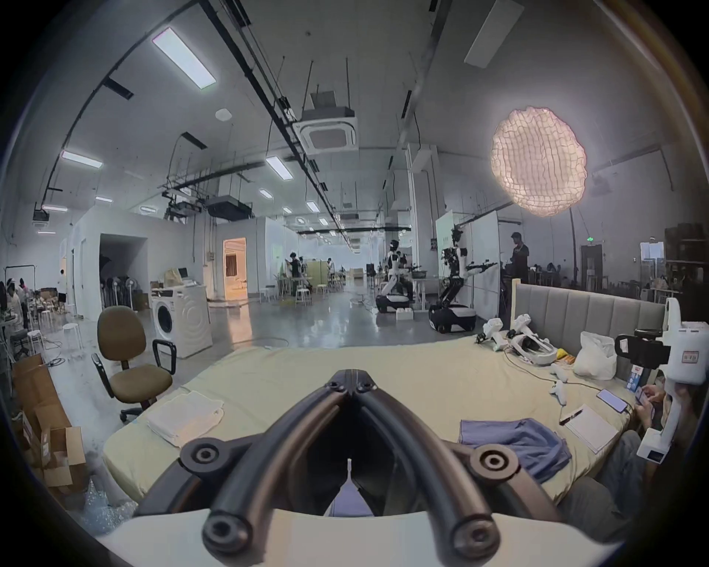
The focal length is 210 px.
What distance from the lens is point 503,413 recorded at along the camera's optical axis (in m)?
0.499

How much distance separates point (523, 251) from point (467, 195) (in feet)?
14.972

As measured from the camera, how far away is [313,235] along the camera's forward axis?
786.7cm

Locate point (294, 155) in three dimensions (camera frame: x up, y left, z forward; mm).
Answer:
(2860, 1331, 3948)

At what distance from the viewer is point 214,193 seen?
6.075 meters

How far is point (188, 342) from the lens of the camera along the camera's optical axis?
1951 millimetres

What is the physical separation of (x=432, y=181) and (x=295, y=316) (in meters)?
5.840

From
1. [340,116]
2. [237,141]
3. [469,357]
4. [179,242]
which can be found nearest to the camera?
[469,357]

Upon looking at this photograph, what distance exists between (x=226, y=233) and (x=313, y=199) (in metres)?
3.577

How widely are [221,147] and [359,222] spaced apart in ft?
19.511

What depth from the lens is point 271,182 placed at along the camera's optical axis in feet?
22.556

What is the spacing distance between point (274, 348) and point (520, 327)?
5.258ft

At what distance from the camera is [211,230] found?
20.920ft

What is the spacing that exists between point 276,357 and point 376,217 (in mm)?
7951

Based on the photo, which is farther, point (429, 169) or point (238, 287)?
point (238, 287)

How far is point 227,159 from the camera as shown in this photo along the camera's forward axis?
5.413 metres

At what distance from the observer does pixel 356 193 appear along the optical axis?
26.864 feet

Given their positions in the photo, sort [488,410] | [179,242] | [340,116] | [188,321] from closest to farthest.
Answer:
[488,410]
[188,321]
[340,116]
[179,242]

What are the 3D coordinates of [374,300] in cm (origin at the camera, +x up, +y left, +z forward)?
(-43.6, -52.4, 567.6)

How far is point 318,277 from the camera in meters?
7.261

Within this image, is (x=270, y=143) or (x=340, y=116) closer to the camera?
(x=340, y=116)

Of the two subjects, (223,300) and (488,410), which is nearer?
(488,410)

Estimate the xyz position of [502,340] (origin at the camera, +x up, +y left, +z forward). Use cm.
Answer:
(-33.3, -86.6, 100.6)
